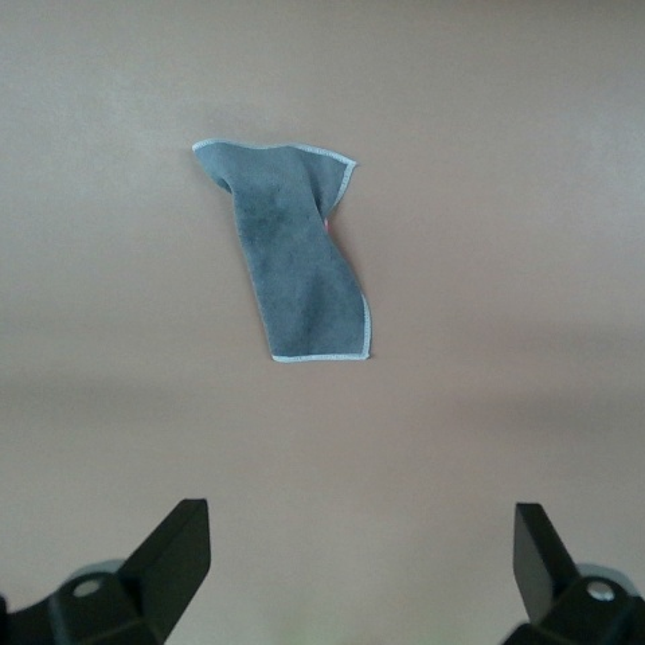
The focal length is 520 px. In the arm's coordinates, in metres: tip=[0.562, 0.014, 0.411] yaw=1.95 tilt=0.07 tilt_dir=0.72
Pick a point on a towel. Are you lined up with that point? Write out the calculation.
Towel: pixel (285, 188)
Where the gripper would land: (377, 309)
Offset right in the image ≈ -0.088 m
Offset up in the image ≈ 0.128 m
Image right, in the arm's axes = (cos(yaw), sin(yaw)) = (cos(1.95), sin(1.95)) = (-0.370, 0.929)
Image up, in the arm's axes = (-sin(yaw), cos(yaw)) = (-0.929, -0.370)
Move = offset right × image right + offset up × image up = -0.088 × (-0.370, 0.929) + 0.128 × (-0.929, -0.370) = (-0.086, -0.129) m
Target = tip + move = (0.562, 0.014) + (-0.086, -0.129) = (0.476, -0.115) m
Length of the move = √((-0.086)² + (-0.129)²) = 0.155 m
Lined up (within 0.02 m)? 0.155 ≥ 0.02, so no
